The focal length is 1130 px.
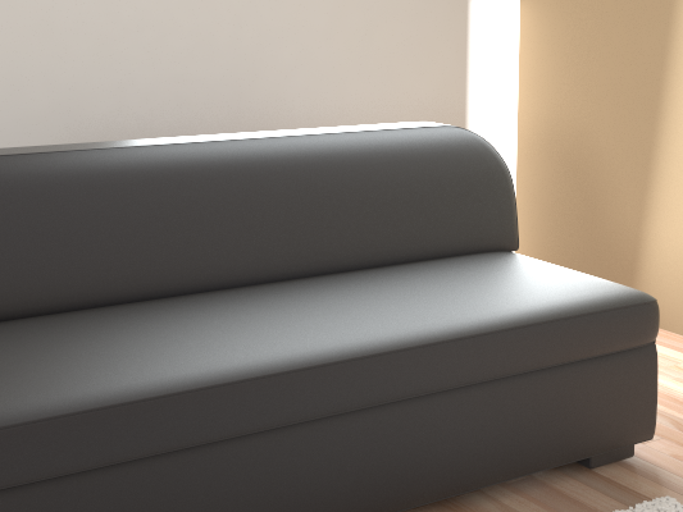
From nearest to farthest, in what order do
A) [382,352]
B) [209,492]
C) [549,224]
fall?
[209,492] → [382,352] → [549,224]

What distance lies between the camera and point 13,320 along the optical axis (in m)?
2.73

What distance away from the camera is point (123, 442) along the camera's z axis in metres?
2.32

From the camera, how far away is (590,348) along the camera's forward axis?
304cm

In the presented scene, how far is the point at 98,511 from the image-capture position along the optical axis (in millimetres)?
2350

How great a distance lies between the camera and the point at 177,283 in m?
2.97

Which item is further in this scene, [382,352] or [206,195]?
[206,195]

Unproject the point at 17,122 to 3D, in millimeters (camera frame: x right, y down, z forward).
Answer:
(-1087, -439, 3718)

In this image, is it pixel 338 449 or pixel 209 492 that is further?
pixel 338 449

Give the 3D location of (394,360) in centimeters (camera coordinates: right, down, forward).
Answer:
(12, 23, 268)

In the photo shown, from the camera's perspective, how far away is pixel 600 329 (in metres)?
3.05

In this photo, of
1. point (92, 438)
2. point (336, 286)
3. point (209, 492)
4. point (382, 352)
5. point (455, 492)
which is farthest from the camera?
point (336, 286)

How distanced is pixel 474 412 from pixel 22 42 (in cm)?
192

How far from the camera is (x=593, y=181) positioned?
468 cm

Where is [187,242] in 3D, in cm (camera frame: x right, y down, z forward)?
(-41, -4, 301)

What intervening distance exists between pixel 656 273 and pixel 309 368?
2.33m

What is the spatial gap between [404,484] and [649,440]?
967 millimetres

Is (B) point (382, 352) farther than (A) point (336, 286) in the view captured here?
No

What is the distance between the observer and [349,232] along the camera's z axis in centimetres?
329

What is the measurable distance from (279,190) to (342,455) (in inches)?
33.0

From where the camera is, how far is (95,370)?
7.93ft

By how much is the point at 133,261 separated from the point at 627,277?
2.37 m

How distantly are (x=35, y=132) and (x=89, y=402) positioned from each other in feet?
5.64
